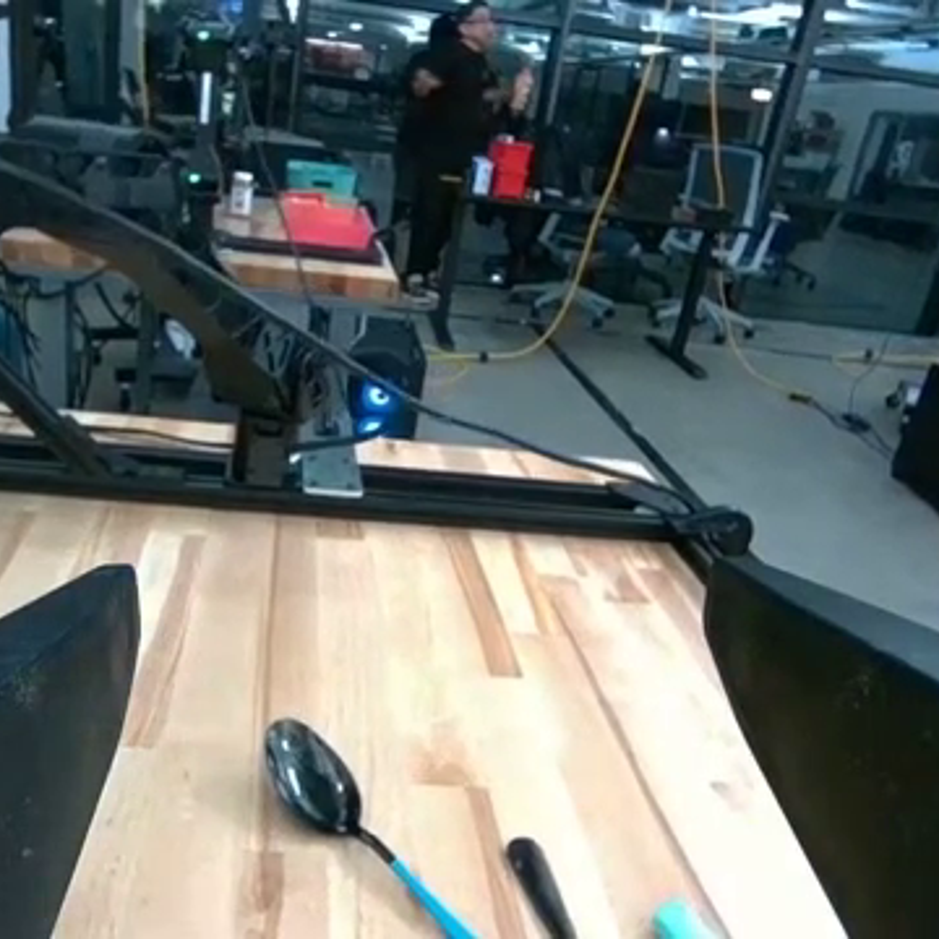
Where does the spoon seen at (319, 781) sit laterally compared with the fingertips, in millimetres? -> left: 33 millimetres
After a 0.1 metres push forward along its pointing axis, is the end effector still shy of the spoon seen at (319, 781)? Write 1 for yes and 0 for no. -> 1
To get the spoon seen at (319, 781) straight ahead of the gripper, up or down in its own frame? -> down
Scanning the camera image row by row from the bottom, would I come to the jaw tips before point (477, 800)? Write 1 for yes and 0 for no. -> 0
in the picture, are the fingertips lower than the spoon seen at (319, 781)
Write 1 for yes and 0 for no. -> 0
